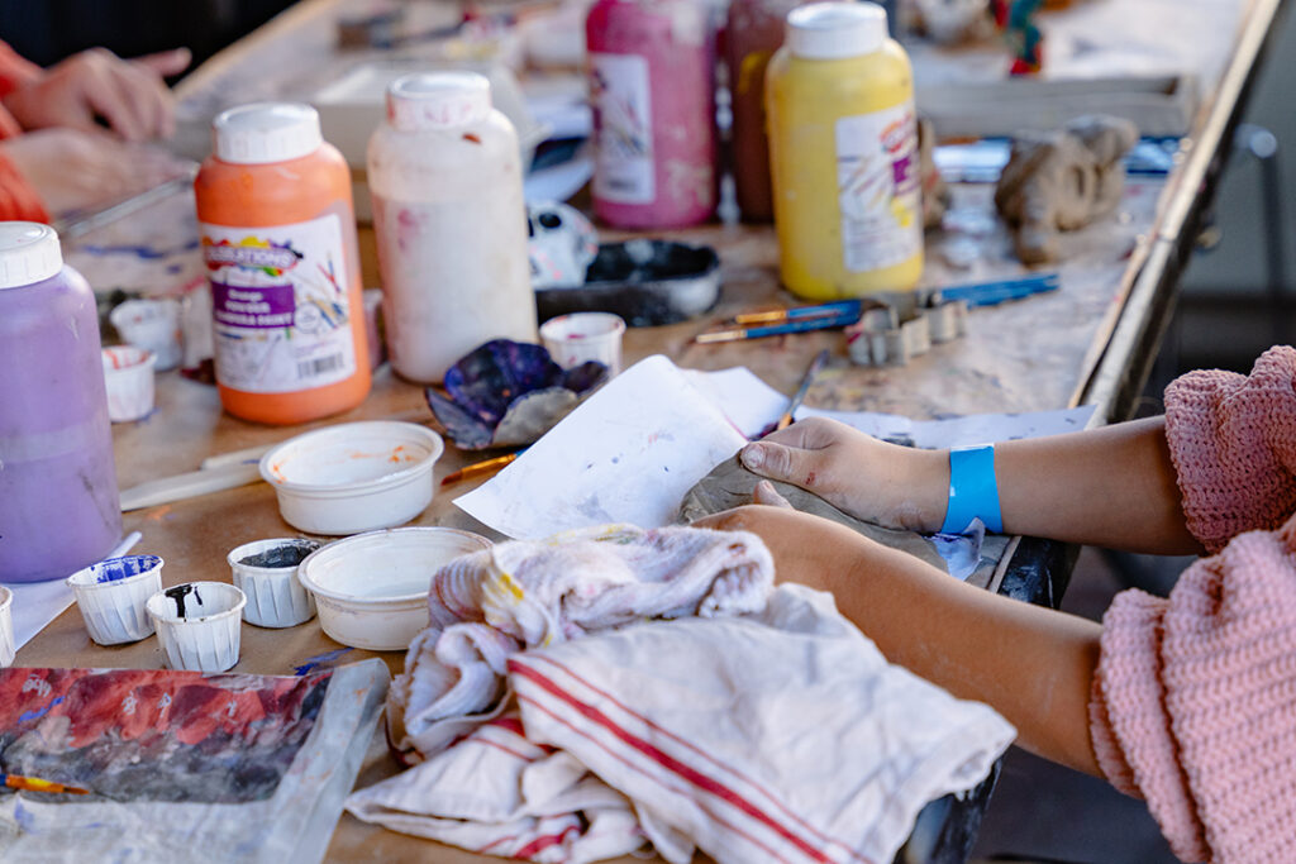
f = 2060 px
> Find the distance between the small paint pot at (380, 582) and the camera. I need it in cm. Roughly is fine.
about 116 centimetres
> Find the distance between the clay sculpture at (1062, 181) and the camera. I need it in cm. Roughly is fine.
about 162 centimetres
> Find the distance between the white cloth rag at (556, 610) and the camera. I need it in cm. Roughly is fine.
about 104 centimetres
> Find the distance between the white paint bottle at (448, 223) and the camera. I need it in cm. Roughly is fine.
about 138 centimetres
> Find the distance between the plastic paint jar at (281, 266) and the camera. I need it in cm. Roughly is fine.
about 131 centimetres
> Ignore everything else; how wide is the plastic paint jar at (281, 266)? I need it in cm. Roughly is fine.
about 10 centimetres
